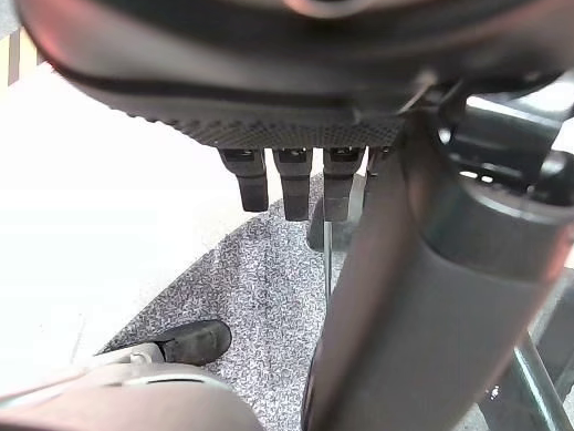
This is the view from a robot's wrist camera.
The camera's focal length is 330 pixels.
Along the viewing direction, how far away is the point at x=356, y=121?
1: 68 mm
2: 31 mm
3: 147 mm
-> 1: 68 mm
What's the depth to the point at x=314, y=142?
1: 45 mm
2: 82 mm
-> 2: 82 mm
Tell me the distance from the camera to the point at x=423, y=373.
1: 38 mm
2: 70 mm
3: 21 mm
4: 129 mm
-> 2: 70 mm
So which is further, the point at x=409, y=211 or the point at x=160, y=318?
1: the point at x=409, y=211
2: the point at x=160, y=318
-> 2: the point at x=160, y=318
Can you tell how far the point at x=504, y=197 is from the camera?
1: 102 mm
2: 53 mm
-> 2: 53 mm
